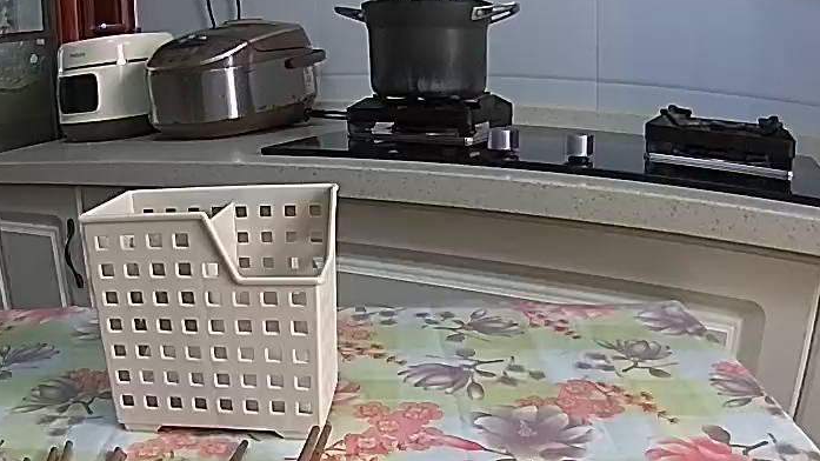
Q1. Moving sideways at a steady speed, the basket @ (x=211, y=288) would exit the picture quickest by heading which way, right or left?
A1. Left

Q2. Tapping the rice cooker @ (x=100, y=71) on its left edge sends it which way, away from the centre or toward the centre of the image?
A2. Toward the centre

